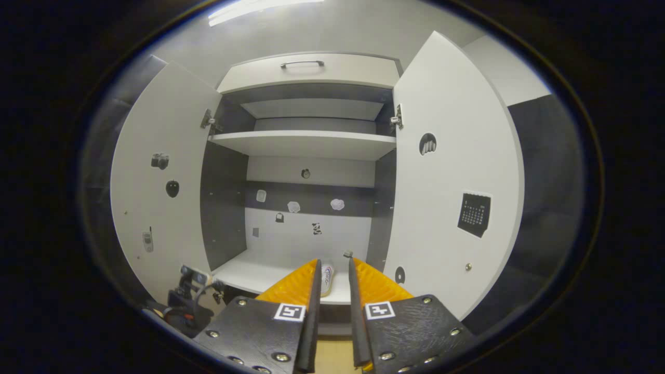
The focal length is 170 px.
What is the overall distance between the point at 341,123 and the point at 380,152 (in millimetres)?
244

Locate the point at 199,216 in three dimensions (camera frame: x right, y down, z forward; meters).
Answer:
(-0.341, 0.073, 0.319)

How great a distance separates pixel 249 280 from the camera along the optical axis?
37.2 centimetres

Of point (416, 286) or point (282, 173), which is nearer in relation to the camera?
point (416, 286)

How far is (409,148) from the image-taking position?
10.53 inches

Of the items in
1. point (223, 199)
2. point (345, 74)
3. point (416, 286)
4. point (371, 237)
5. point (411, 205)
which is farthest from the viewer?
point (371, 237)

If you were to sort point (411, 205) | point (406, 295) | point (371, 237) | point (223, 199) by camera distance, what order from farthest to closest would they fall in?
point (371, 237), point (223, 199), point (411, 205), point (406, 295)

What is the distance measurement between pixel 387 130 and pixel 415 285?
0.409 meters

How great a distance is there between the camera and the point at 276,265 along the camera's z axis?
1.631ft

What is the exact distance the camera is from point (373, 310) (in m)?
0.060

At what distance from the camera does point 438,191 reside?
0.175 metres

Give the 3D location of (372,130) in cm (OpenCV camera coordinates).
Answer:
(14.7, -26.1, 58.2)

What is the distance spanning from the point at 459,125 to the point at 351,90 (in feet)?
1.099

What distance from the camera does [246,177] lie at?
59.2 centimetres

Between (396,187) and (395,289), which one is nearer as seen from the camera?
(395,289)

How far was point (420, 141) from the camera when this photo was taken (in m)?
0.222

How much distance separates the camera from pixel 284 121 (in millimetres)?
586

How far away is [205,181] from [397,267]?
0.501 metres

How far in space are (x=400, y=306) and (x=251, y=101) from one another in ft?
1.968

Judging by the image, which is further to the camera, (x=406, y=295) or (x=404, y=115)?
(x=404, y=115)

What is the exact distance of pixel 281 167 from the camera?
0.597 m

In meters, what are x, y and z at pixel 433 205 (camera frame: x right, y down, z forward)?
(0.126, 0.021, 0.184)

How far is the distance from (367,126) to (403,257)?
20.86 inches
